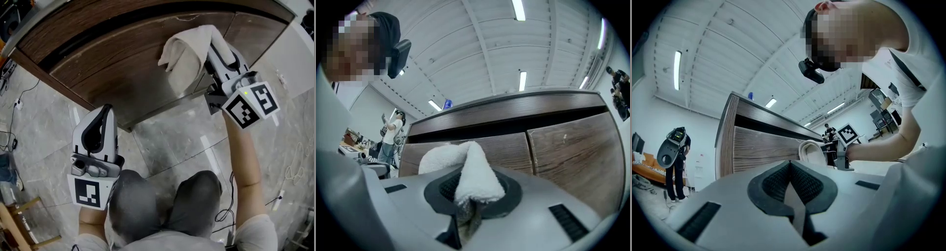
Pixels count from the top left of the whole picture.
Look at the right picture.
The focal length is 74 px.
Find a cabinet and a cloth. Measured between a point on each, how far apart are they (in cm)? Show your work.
Cabinet: at (759, 149), depth: about 15.2 cm
Cloth: at (811, 152), depth: about 25.0 cm
Gap across the image: about 15.1 cm
Depth gap = 25.0 - 15.2 = 9.8 cm
Distance = sqrt(gap across the image^2 + depth gap^2) = sqrt(15.1^2 + 9.8^2) = 18.0 cm
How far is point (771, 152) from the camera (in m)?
0.172
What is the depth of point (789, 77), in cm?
225.9
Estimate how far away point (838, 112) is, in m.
4.637
